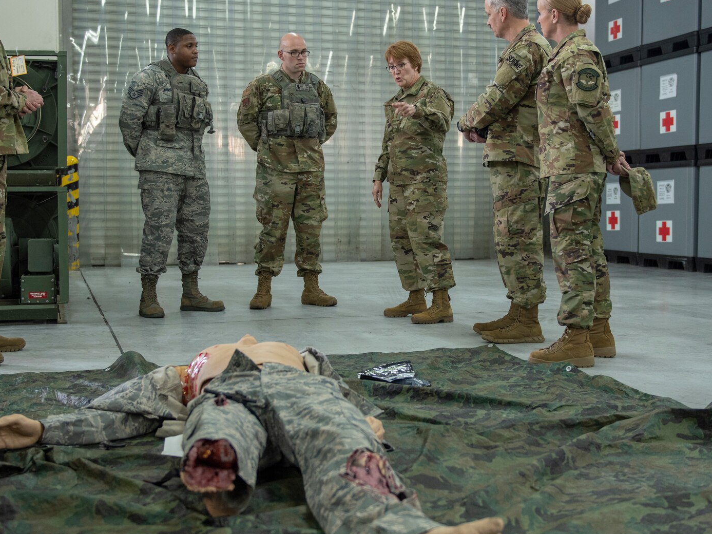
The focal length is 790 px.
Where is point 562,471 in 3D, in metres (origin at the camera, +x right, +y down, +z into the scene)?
(0.54, 0.53, 2.10)

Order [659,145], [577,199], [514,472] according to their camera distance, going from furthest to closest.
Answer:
[659,145]
[577,199]
[514,472]

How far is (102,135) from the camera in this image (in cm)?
848

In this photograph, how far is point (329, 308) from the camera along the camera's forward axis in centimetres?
543

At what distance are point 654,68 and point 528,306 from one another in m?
5.30

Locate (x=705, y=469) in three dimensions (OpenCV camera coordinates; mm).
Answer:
(916, 531, 2142)

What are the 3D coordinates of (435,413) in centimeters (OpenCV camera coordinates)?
(27, 49, 267)

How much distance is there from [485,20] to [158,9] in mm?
3902

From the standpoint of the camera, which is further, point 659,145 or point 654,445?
point 659,145

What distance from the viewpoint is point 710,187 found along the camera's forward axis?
7.88m

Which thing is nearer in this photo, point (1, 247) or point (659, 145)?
point (1, 247)

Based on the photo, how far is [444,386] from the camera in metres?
3.06

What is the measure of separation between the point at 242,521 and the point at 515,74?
118 inches

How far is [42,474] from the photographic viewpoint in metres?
1.98

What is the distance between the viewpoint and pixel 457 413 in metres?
2.68

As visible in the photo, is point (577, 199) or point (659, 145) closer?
point (577, 199)

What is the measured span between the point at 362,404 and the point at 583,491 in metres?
0.67

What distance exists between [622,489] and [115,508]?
1210mm

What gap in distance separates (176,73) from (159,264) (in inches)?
49.4

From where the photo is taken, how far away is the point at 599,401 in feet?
9.32

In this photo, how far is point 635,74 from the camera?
871 cm

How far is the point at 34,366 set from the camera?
350 centimetres

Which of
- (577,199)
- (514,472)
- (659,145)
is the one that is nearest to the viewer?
(514,472)
